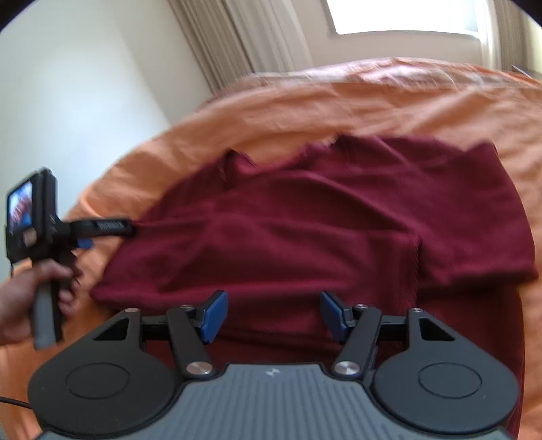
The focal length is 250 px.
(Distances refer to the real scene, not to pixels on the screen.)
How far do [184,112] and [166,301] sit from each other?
239.4 cm

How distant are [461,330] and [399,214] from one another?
11.2 cm

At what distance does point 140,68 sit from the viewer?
1548 mm

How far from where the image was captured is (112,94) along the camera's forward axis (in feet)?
4.54

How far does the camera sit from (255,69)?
6.986 feet

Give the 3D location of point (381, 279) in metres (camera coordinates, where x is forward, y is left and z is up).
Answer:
(0.168, -0.076, -0.030)

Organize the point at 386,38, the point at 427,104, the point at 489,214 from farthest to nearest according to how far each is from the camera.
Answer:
the point at 386,38 → the point at 427,104 → the point at 489,214

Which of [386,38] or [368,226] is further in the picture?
[386,38]

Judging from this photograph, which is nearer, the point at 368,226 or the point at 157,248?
the point at 368,226

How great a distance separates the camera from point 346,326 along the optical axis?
0.09 metres

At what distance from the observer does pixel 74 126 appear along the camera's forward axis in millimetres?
1172

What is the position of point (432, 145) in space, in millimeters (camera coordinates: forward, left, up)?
(232, -178, 105)

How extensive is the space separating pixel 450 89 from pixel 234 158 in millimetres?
408

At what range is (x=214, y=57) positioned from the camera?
2.06 m

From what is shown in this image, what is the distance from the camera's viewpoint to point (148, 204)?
36.4 cm

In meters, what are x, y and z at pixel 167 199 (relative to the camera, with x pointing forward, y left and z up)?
(0.333, 0.153, 0.055)

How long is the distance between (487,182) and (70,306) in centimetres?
47.6

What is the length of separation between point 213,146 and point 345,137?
19.5cm

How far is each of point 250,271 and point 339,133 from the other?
207 millimetres

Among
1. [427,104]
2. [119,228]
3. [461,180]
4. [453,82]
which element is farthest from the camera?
[453,82]

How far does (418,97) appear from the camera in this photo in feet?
1.07

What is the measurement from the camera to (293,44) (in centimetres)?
181.1

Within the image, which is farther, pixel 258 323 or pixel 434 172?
pixel 434 172
